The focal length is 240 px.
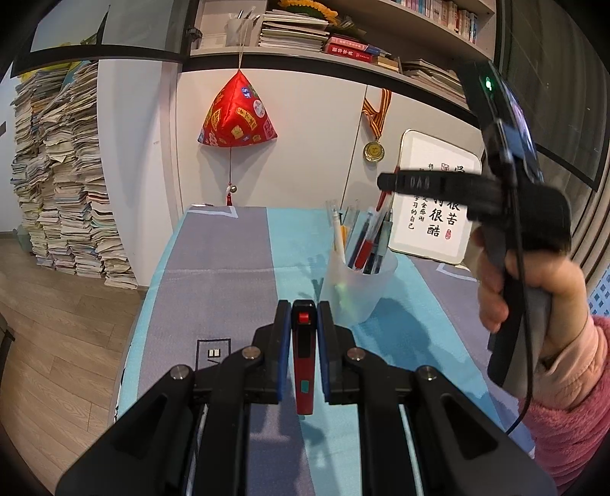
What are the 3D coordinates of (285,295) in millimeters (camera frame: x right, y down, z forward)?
(-28, 62, 308)

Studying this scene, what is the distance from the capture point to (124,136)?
0.436 metres

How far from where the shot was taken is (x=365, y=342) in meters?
0.265

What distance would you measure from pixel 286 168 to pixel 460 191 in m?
0.604

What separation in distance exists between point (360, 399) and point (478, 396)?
0.942 feet

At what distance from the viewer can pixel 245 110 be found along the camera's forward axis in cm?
42.9

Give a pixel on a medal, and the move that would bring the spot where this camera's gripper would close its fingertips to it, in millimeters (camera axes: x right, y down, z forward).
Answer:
(374, 151), offset (201, -325, 501)

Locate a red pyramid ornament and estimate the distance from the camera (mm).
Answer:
(238, 114), 415 mm

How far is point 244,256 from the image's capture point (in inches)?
14.01

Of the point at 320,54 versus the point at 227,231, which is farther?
the point at 320,54

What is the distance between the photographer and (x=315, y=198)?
72.3 cm

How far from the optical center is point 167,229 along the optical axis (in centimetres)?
64.1

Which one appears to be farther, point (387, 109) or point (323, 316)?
point (387, 109)

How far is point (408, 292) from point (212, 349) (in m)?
0.294

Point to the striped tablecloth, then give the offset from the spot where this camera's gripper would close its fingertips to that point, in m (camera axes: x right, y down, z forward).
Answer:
(228, 267), offset (-0.115, -0.008, 0.202)

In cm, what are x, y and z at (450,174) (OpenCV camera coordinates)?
(7.6, -3.9, 10.2)

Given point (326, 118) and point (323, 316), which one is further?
point (326, 118)

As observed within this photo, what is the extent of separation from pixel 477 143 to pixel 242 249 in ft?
2.912

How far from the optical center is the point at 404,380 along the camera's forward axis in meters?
0.067

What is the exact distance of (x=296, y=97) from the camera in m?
0.524

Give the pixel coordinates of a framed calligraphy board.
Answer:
(435,198)

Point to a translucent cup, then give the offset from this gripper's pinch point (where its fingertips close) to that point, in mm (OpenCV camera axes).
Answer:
(358, 282), offset (53, -1, 100)
